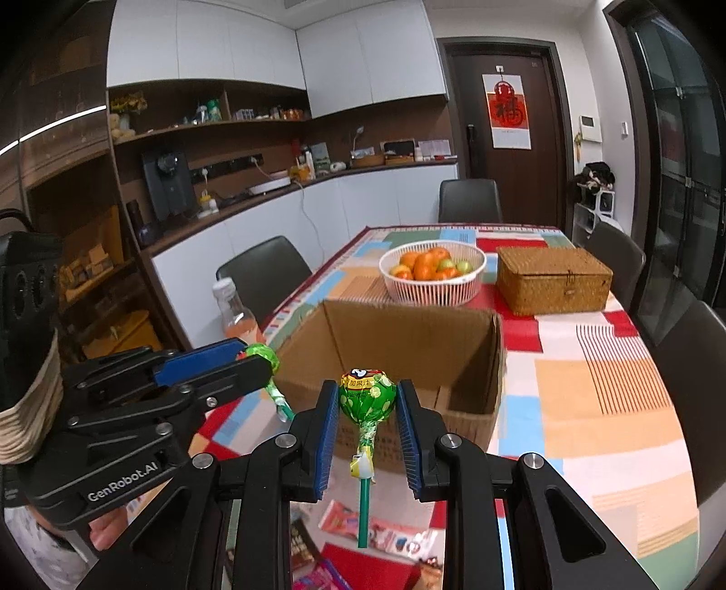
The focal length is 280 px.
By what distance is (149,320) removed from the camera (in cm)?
89.7

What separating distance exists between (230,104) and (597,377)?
2.145 metres

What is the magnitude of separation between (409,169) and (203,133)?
138.2cm

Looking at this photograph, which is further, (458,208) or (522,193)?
(522,193)

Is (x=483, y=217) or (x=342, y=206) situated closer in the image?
(x=483, y=217)

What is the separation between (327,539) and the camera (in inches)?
9.21

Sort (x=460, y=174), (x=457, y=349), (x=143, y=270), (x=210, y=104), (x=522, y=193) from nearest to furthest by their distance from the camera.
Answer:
1. (x=457, y=349)
2. (x=143, y=270)
3. (x=210, y=104)
4. (x=460, y=174)
5. (x=522, y=193)

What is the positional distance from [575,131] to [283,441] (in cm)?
251.9

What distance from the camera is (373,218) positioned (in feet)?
6.819

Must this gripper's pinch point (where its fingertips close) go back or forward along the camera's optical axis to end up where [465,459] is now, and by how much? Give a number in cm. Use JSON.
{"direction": "back", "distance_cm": 6.0}

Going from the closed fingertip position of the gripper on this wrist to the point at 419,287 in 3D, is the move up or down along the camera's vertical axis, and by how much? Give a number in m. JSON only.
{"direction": "up", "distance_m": 0.088}

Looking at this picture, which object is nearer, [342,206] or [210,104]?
[210,104]

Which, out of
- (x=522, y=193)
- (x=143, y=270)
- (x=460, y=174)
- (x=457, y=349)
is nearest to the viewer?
(x=457, y=349)

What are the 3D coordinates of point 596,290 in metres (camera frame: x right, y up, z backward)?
(0.488, 0.047, -0.446)

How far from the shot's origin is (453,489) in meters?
0.061

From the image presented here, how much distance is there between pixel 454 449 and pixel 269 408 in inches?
16.33

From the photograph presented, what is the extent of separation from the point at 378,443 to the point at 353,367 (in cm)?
18.1

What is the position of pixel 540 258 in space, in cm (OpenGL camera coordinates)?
(37.8, 11.7, -51.8)

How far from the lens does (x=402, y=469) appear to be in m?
0.283

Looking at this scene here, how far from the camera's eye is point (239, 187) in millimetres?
1581

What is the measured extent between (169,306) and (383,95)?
1821mm

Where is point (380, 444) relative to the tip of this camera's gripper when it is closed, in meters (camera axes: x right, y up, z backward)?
(0.013, -0.095, -0.130)

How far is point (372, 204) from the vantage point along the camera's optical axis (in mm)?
2016

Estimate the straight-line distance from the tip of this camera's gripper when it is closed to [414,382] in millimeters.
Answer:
285

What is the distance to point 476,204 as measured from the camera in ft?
4.965

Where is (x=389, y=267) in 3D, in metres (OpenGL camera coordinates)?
(0.057, 0.113, -0.698)

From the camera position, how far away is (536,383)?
1.200ft
